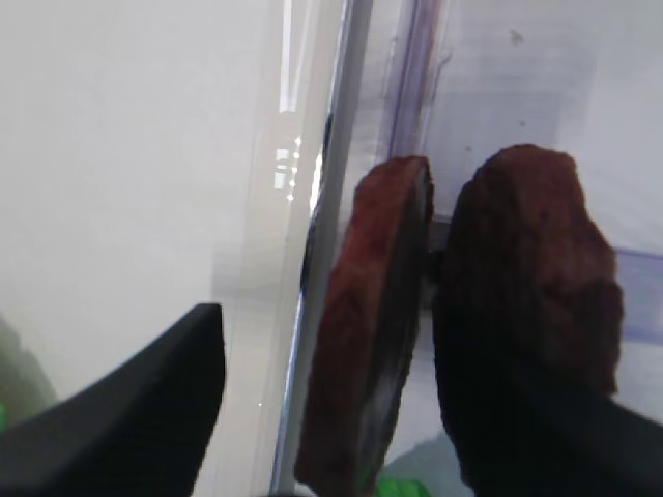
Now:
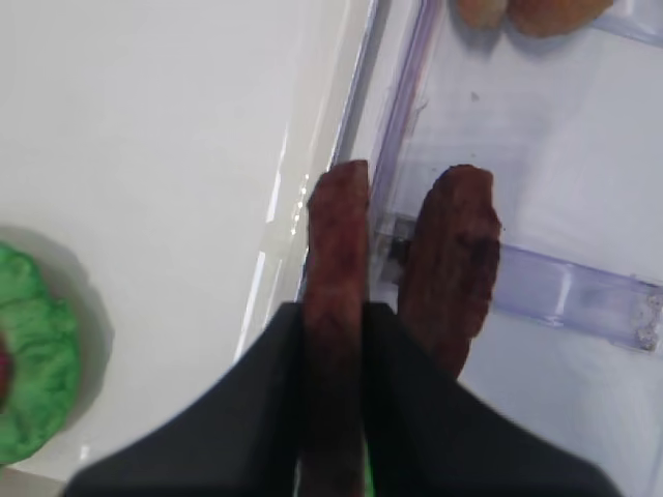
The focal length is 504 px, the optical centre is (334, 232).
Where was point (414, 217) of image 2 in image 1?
[446, 219]
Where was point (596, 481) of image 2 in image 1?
on the gripper
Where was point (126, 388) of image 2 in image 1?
hidden
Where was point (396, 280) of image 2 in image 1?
[428, 303]
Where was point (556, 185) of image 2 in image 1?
[643, 153]
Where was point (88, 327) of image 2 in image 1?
[29, 403]
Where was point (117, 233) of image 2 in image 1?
[46, 280]
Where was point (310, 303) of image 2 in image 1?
on the gripper
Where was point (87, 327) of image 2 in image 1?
[28, 403]
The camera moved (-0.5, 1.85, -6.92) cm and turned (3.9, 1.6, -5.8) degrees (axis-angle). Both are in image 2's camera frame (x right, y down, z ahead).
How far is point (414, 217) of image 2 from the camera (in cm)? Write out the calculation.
Match in image 1: (446, 219)
Lens distortion: small
Without the rotation = (446, 219) rotated by (-3.9, -1.6, 5.8) degrees = (430, 264)
Shift in y = 264 - 217 = 47 px
Pixels from centre = 264 - 232 = 32 px
Depth = (focal length * move down - pixels from centre * move ahead) / shift = (504 * 1.85 - 32 * (-6.92)) / 47 = (932.4 - (-221.44)) / 47 = 1153.84 / 47 = 24.5 cm
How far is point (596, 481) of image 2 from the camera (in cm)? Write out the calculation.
Match in image 1: it moves with the camera, so can't triangulate
Estimated depth: about 5.3 cm
